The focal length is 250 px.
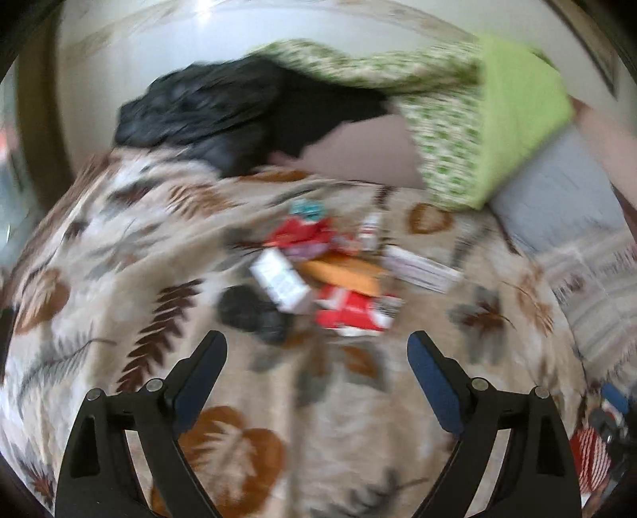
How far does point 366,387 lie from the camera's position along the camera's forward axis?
23.0 centimetres

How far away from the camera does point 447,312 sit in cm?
31.3

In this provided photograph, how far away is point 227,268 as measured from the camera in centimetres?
30.6

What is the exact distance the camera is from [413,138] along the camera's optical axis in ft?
1.689

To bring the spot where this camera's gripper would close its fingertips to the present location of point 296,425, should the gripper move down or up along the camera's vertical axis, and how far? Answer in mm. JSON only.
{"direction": "down", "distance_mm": 114}

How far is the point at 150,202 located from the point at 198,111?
0.225 m

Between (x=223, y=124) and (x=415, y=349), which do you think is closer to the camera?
(x=415, y=349)

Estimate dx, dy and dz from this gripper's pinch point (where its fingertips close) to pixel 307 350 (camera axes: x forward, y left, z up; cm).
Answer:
(12.3, 1.1, -5.7)

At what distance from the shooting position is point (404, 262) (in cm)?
31.8

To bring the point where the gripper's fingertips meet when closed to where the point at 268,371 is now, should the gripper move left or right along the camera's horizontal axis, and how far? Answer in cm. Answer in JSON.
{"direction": "left", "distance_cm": 5.0}

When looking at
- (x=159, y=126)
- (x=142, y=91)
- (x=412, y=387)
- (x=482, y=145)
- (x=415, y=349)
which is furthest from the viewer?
(x=142, y=91)

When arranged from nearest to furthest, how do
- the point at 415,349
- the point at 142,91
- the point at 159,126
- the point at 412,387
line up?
the point at 415,349 → the point at 412,387 → the point at 159,126 → the point at 142,91

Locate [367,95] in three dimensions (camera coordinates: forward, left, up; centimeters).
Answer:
(51.8, -13.0, 44.1)

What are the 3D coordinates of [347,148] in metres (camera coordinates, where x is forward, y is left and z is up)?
(0.540, -0.072, 0.282)

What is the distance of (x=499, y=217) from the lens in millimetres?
530

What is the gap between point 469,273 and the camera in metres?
0.374

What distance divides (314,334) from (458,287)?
0.248m

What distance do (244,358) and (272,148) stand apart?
18.48 inches

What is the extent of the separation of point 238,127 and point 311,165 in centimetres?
19.9

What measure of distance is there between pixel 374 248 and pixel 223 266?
231 millimetres

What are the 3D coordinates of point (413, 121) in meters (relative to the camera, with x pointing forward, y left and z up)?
(0.492, -0.233, 0.353)

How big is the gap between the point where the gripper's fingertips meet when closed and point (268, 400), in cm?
13.3

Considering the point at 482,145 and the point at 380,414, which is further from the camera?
the point at 482,145

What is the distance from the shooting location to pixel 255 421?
19.1 cm

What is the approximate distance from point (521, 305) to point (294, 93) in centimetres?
67.5

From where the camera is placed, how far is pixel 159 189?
1.378 ft

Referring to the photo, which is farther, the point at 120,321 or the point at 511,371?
the point at 511,371
